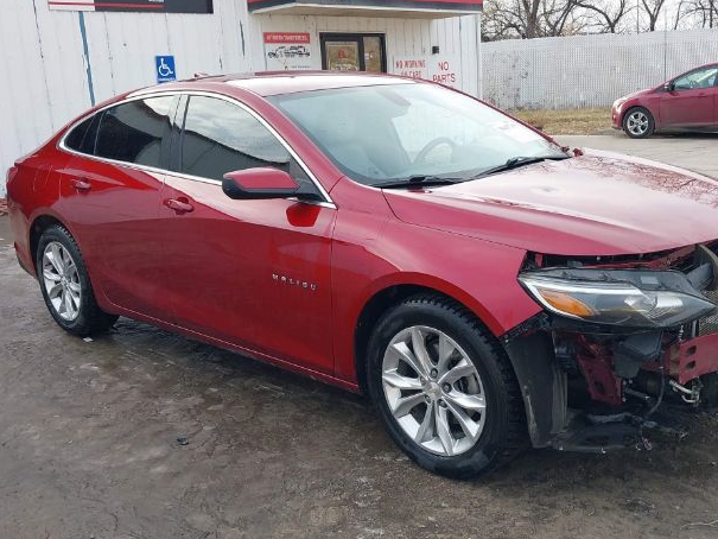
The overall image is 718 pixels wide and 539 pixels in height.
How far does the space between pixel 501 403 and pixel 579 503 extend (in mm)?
516

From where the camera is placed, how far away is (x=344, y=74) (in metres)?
4.59

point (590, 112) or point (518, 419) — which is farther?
point (590, 112)

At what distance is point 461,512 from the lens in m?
3.05

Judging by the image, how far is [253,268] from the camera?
3.82m

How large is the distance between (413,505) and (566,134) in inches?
627

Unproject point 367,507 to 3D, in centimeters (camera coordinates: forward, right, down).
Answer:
(314, 3, 91)

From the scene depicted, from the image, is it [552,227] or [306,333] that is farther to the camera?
[306,333]

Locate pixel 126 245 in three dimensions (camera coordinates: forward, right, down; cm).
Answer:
(464, -130, -14)

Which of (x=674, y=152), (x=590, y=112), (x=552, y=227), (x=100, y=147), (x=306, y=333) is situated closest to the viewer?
(x=552, y=227)

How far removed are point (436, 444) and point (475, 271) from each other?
0.80 metres

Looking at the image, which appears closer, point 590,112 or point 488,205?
point 488,205

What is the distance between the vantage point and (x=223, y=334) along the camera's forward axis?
4.13 metres

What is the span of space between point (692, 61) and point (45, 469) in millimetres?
24427

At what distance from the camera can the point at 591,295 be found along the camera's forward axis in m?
2.78

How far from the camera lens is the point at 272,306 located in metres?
3.78

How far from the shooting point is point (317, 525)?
3.05 meters

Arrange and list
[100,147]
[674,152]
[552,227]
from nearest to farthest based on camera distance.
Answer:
[552,227]
[100,147]
[674,152]

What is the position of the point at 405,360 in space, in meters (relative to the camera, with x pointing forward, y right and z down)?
(3.30, 0.19, 0.37)

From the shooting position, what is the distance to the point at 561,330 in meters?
2.85

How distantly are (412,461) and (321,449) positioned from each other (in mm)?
439

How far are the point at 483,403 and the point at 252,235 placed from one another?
1.38 meters

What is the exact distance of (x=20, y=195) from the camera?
5.60m
